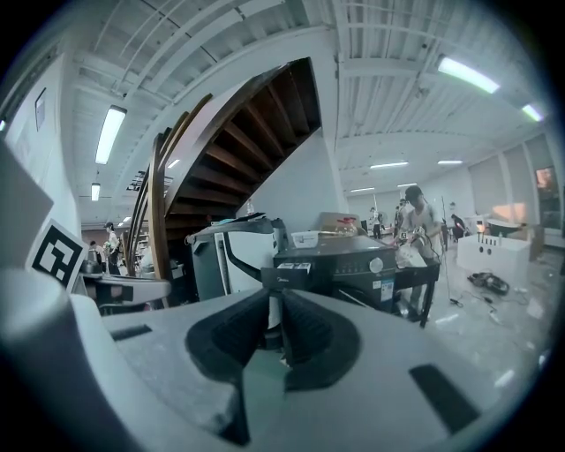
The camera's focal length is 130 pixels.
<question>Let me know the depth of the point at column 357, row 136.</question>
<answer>Approximately 6.8 feet</answer>
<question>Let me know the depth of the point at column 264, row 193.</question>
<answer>Approximately 6.8 feet</answer>
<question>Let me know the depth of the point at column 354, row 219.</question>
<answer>Approximately 4.0 feet</answer>
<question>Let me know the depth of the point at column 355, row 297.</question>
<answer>Approximately 1.6 feet</answer>
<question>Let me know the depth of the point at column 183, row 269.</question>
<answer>Approximately 5.1 feet</answer>
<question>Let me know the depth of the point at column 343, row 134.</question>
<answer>Approximately 6.7 feet</answer>
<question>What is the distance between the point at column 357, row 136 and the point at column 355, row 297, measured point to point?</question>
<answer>Approximately 9.4 feet</answer>
